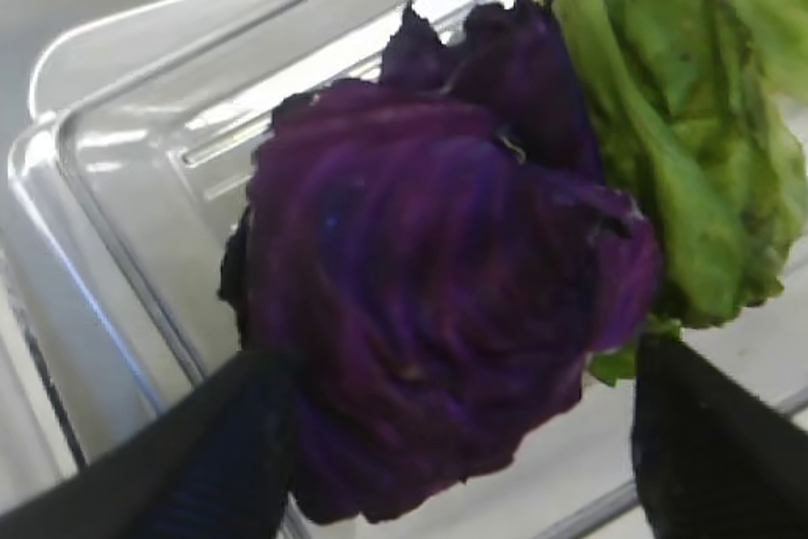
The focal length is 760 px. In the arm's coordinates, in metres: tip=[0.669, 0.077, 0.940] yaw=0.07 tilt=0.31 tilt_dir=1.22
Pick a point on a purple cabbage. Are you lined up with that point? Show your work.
Purple cabbage: pixel (429, 300)
Where the gripper would land: (433, 319)
Gap right in the image ≈ -0.002 m
Gap up in the image ≈ 0.005 m
Image right, in the arm's axes = (cos(yaw), sin(yaw)) = (cos(0.07), sin(0.07)) = (0.998, 0.070)
Image up, in the arm's axes = (-sin(yaw), cos(yaw)) = (-0.070, 0.998)
Move = gap right · image right + gap up · image up = -0.002 · (0.998, 0.070) + 0.005 · (-0.070, 0.998) = (-0.002, 0.005) m
New position = tip + move = (0.669, 0.077) + (-0.002, 0.005) = (0.667, 0.082) m
Length of the move = √((-0.002)² + 0.005²) = 0.005 m
Lined up (within 0.02 m)? 0.005 < 0.02, so yes
